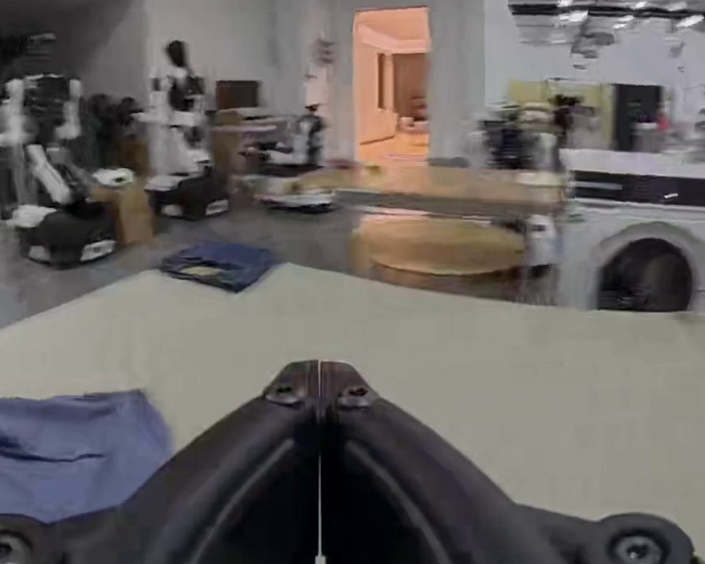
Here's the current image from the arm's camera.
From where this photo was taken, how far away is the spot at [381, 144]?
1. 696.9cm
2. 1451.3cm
1
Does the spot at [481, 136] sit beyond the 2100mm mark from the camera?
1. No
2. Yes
2
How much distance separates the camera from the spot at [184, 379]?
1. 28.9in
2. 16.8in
1
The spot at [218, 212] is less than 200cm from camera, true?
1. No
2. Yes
1
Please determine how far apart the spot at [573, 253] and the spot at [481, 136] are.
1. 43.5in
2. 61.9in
2
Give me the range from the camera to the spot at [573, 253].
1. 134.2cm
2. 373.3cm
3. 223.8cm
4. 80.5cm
1
